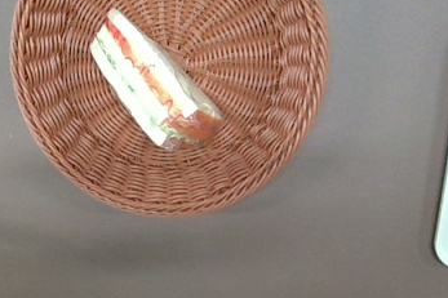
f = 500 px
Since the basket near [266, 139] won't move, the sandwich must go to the right in the image to meet it.
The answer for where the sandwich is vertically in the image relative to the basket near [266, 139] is up.
